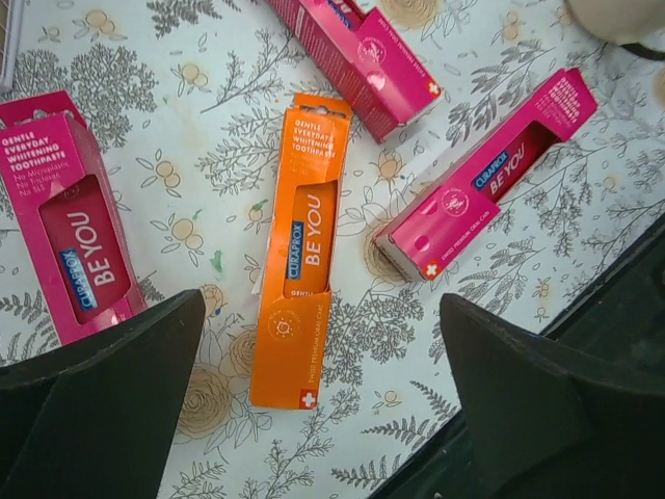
depth to the pink box at <430, 233>: 22.6 centimetres
end effector lateral offset to the orange box at <294, 311>: 1.4 centimetres to the left
the orange box at <294, 311> z-depth: 21.2 centimetres
